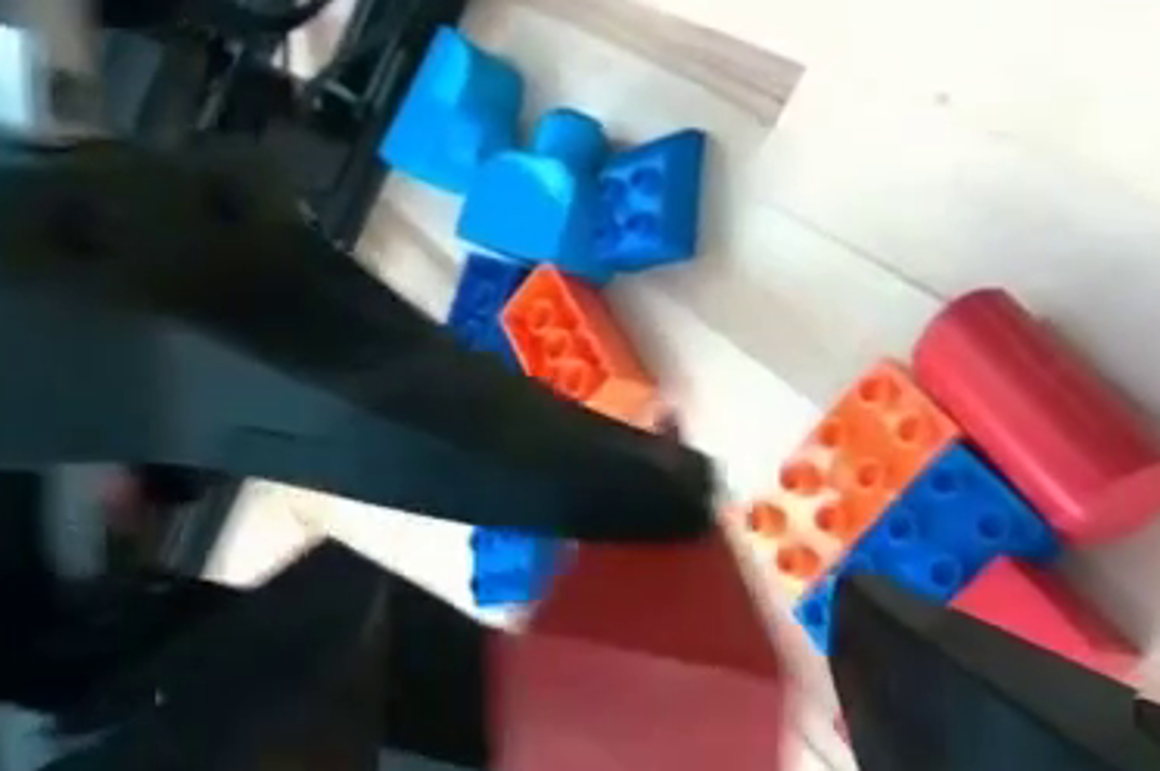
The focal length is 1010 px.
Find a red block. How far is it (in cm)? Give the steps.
Position in the image: (1058, 433)
Endpoints: (941, 314), (1148, 521)
Size in pixels = √((1148 - 941)² + (521 - 314)²) = 293 px
Physical size ≈ 6.6 cm
Depth = focal length × physical size / size in pixels = 1010 × 6.6 / 293 = 22.8 cm
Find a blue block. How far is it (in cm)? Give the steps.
Position in the image: (452, 129)
Endpoints: (428, 181), (490, 56)
Size in pixels = √((490 - 428)² + (181 - 56)²) = 140 px
Physical size ≈ 5.9 cm
Depth = focal length × physical size / size in pixels = 1010 × 5.9 / 140 = 42.6 cm
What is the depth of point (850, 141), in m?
0.31
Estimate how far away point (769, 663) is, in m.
0.09
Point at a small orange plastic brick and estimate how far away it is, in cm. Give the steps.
Position in the image: (872, 443)
Endpoints: (767, 554), (923, 394)
Size in pixels = √((923 - 767)² + (554 - 394)²) = 223 px
Physical size ≈ 6.1 cm
Depth = focal length × physical size / size in pixels = 1010 × 6.1 / 223 = 27.6 cm
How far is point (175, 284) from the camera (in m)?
0.11
